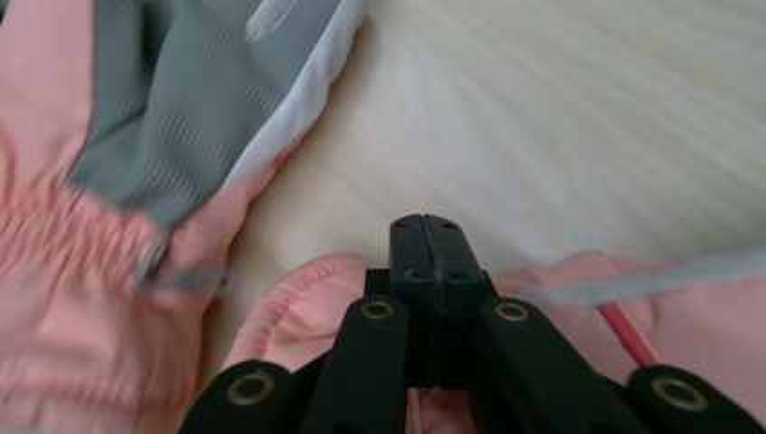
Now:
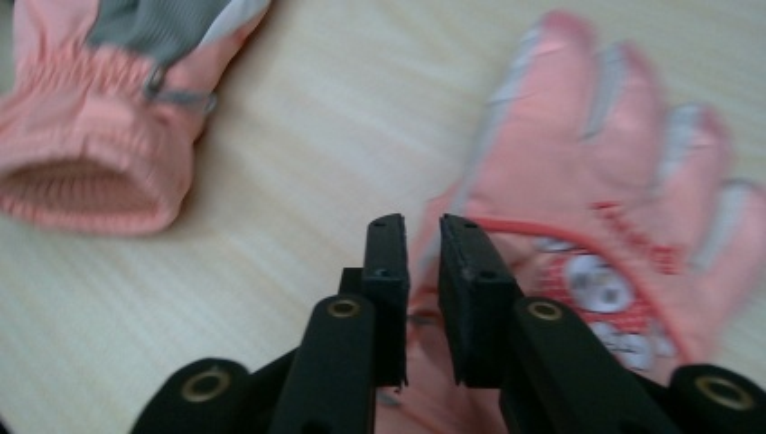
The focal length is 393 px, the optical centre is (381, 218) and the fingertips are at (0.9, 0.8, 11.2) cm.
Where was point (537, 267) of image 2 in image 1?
out of view
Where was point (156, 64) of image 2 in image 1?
[159, 230]
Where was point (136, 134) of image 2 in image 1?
[119, 373]
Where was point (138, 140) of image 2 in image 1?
[121, 382]
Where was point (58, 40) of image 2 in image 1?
[31, 174]
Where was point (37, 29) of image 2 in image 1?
[4, 151]
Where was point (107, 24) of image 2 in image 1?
[98, 146]
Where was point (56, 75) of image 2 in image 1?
[24, 231]
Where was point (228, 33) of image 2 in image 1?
[264, 162]
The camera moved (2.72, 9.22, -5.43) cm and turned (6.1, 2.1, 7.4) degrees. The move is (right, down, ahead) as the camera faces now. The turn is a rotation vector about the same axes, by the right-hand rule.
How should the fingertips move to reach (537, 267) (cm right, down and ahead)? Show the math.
In image 1: out of view, so can't triangulate
Estimated depth ≈ 11.3 cm
Right of the camera = (x − centre x) × depth ÷ focal length = (537 − 381) × 11.3 ÷ 393 = 4.5 cm
Down from the camera = (y − centre y) × depth ÷ focal length = (267 − 218) × 11.3 ÷ 393 = 1.4 cm
Offset = (right, down, depth) − fingertips = (4.5, 1.4, 11.3) − (0.9, 0.8, 11.2) = (3.6, 0.6, 0.1) cm
Would closing now pinch that exact spot? maybe
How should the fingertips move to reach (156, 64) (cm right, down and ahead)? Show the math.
In image 1: (159, 230)
Lens distortion: small
Without the rotation = (159, 230) rotated by (-6.1, -2.1, -7.4) degrees = (143, 303)
Parallax in y = 303 − 64 = 239 px
Pixels from centre = 303 − 218 = 85 px
Depth = (focal length × move down − pixels from centre × move ahead) ÷ parallax = (393 × 9.22 − 85 × (-5.43)) ÷ 239 = (3623.46 − (-461.55)) ÷ 239 = 4085.01 ÷ 239 = 17.1 cm
Right of the camera = (x − centre x) × depth ÷ focal length = (156 − 381) × 17.1 ÷ 393 = -9.8 cm
Down from the camera = (y − centre y) × depth ÷ focal length = (64 − 218) × 17.1 ÷ 393 = -6.7 cm
Offset = (right, down, depth) − fingertips = (-9.8, -6.7, 17.1) − (0.9, 0.8, 11.2) = (-10.7, -7.5, 5.9) cm
Would closing now pinch that exact spot? no
